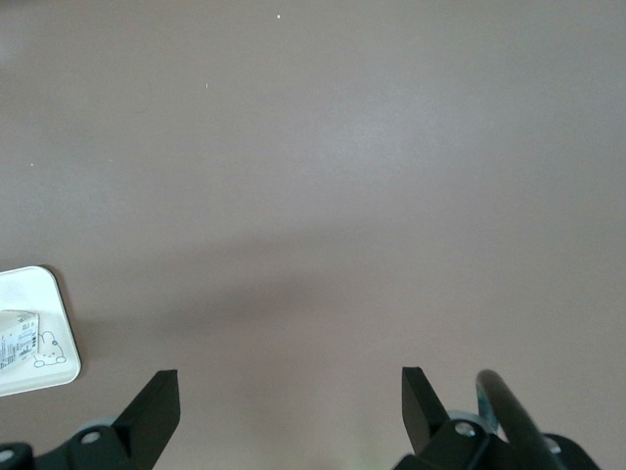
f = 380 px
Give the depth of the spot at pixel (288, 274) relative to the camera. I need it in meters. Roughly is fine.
Around 0.64 meters
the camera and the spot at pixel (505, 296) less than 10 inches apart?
No
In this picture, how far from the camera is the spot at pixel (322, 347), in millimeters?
Around 662 millimeters
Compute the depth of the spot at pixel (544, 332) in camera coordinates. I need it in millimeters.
Around 651 millimeters
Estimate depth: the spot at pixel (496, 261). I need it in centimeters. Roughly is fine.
Around 63 centimeters
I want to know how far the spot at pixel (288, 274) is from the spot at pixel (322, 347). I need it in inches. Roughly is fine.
Around 6 inches
